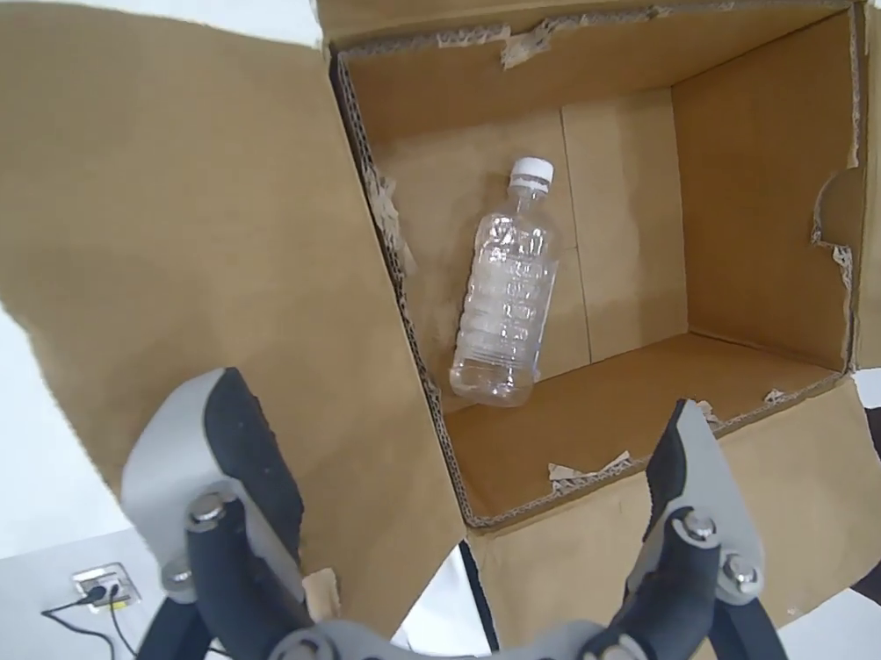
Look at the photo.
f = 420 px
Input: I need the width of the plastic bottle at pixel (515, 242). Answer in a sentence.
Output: I'd estimate 62 millimetres.
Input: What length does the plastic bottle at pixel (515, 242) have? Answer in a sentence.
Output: I make the plastic bottle at pixel (515, 242) about 183 millimetres.
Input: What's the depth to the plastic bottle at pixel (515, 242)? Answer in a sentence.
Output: That's 310 millimetres.
